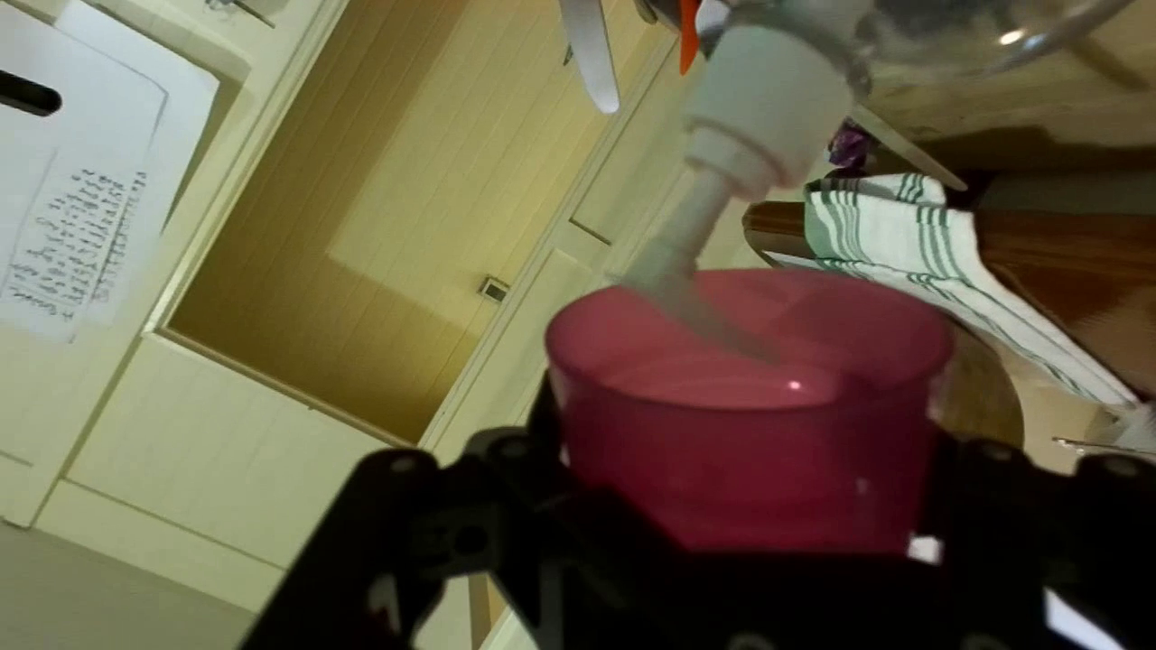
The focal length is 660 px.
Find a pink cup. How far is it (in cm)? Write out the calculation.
Position in the image: (764, 454)
Opposite edges: (559, 406), (925, 412)
Size in pixels = √((925 - 559)² + (412 - 406)²) = 366 px
Real size ≈ 6.7 cm
Distance = focal length · real size / size in pixels = 660 · 6.7 / 366 = 12.1 cm
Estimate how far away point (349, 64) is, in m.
2.65
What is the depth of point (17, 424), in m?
1.86
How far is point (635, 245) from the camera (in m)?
2.05
